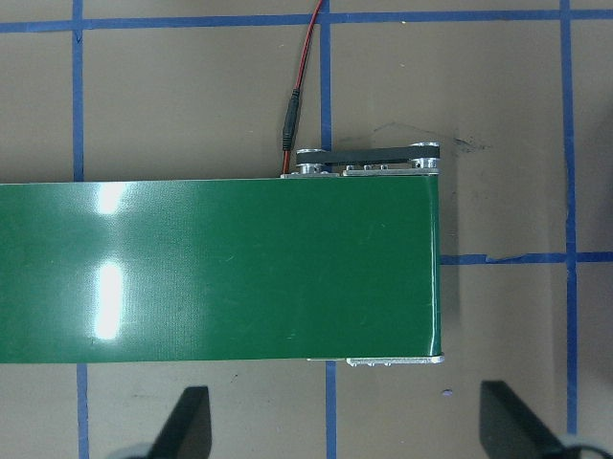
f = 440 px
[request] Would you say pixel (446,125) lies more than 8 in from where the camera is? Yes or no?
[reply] Yes
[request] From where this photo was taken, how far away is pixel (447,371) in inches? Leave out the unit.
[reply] 17.1
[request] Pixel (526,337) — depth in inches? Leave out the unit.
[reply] 17.2
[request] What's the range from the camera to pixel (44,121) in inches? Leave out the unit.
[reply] 17.0
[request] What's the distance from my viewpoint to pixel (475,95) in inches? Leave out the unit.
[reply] 17.1
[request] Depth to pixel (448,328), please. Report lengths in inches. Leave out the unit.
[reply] 17.1
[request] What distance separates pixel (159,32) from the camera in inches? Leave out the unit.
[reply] 17.0
